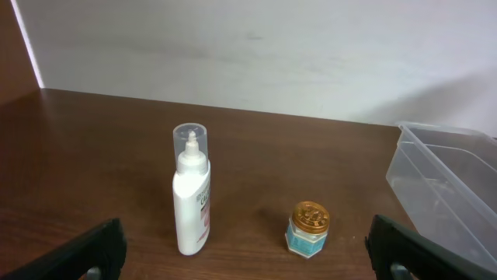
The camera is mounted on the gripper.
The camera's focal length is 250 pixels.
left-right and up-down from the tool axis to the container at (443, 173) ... 9.0in right / 3.6in down
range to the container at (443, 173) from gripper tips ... 11.9in
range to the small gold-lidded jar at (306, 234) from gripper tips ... 7.5in
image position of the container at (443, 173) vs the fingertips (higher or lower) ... higher
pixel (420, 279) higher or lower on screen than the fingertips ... lower
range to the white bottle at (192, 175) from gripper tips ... 5.5in
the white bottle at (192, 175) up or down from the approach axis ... down
